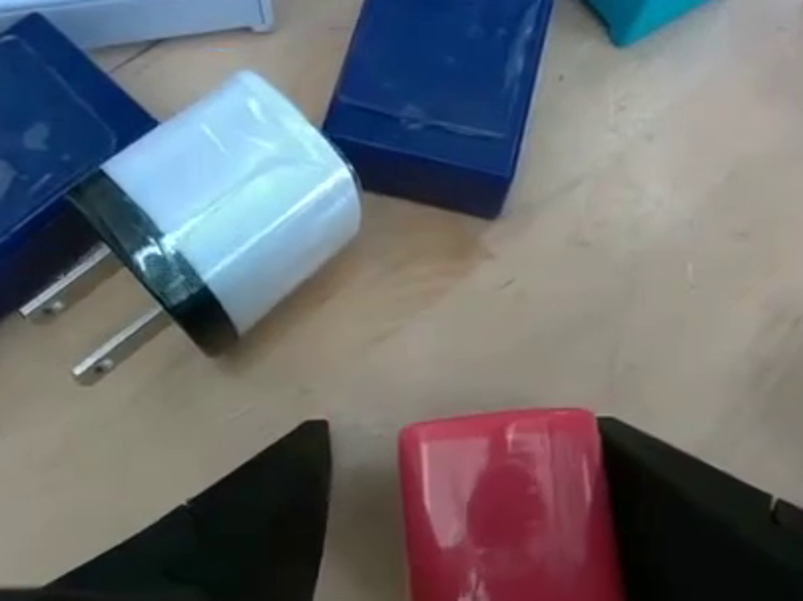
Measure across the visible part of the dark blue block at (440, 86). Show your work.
True size ≈ 3.3 cm
Endpoints: (344, 64), (528, 107)
Size in pixels = sqrt((528 - 344)^2 + (107 - 64)^2) = 189 px
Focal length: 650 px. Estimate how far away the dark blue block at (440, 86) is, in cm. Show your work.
Distance from the camera = focal length * true size / size in pixels = 650 * 3.3 / 189 = 11.3 cm
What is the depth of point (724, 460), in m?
0.115
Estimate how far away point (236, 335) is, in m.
0.102
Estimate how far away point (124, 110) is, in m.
0.109
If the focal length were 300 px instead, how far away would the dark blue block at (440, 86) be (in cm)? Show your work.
Distance from the camera = focal length * true size / size in pixels = 300 * 3.3 / 189 = 5.2 cm
